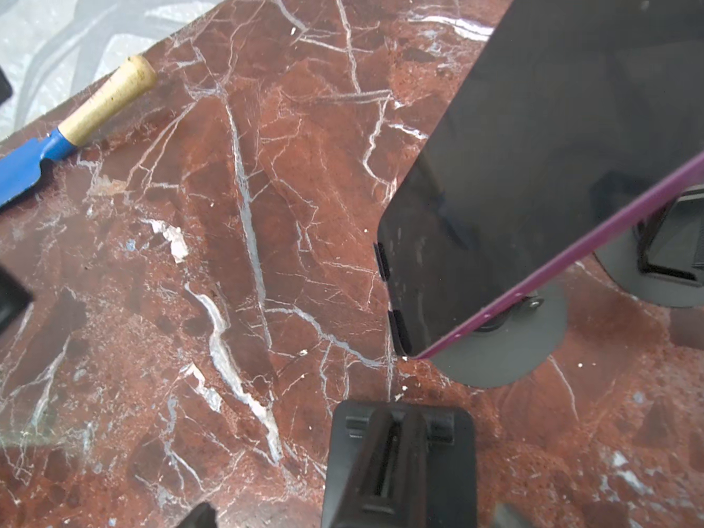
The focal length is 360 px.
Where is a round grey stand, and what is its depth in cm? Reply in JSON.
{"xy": [490, 358], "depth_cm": 18.8}
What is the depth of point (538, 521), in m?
0.160
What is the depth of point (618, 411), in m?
0.170
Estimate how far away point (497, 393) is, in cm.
18.2
